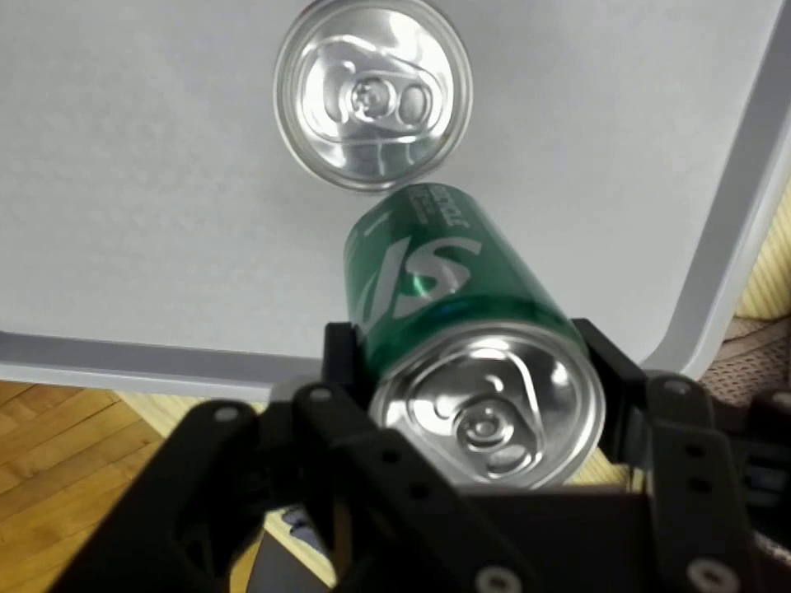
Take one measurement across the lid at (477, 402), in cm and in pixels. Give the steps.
Actual span ≈ 5.1 cm
Edges: (374, 398), (604, 409)
Span in pixels = √((604 − 374)² + (409 − 398)²) = 230 px
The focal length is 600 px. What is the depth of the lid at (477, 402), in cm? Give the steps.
Distance = focal length × actual span / span in pixels = 600 × 5.1 / 230 = 13.3 cm
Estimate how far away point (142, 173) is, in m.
0.28
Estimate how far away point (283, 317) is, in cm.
31.0
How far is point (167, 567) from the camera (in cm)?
8.0
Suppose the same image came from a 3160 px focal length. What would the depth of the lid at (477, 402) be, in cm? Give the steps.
Distance = focal length × actual span / span in pixels = 3160 × 5.1 / 230 = 70.1 cm
